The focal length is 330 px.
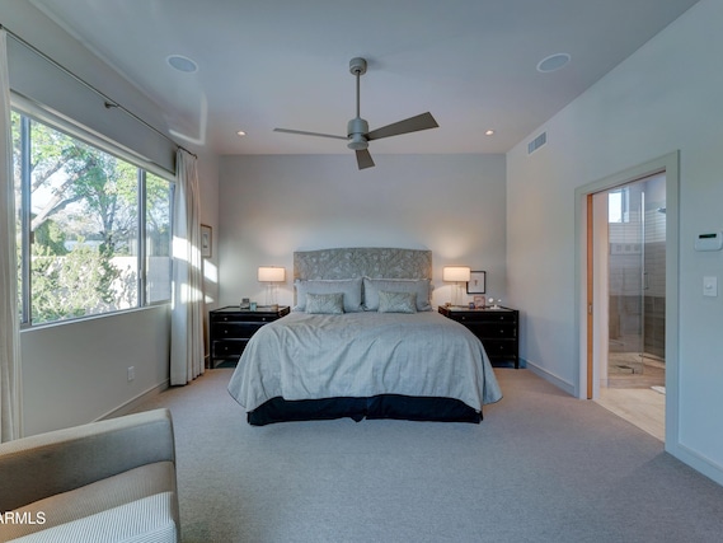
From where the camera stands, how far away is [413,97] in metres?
3.31

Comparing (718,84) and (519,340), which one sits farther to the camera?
(519,340)

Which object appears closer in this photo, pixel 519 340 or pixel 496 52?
pixel 496 52

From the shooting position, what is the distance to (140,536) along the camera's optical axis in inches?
37.2

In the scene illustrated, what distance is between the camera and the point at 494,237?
5.10m

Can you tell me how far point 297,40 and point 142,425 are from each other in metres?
2.64

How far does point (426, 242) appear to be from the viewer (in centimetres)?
512

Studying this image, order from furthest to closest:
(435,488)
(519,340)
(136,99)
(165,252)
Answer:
(519,340) > (165,252) > (136,99) > (435,488)

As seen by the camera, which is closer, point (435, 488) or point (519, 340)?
point (435, 488)

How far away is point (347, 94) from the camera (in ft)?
10.7

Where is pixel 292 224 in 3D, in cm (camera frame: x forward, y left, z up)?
(513, 105, 72)

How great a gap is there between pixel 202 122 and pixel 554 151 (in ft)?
13.5

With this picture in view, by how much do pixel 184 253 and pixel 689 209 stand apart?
4640mm

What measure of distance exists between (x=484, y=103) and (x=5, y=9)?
12.3ft

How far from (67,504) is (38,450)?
0.28 meters

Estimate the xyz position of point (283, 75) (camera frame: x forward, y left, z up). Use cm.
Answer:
(294, 68, 172)

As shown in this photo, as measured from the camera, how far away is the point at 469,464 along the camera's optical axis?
231 cm

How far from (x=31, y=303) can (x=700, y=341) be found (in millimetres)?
4551

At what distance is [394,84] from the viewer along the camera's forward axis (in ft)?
10.1

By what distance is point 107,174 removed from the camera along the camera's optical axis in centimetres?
302

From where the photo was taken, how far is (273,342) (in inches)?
117

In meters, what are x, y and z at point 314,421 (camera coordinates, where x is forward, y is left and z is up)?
(3.00, 0.42, -1.35)

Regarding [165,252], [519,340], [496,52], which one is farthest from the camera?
[519,340]
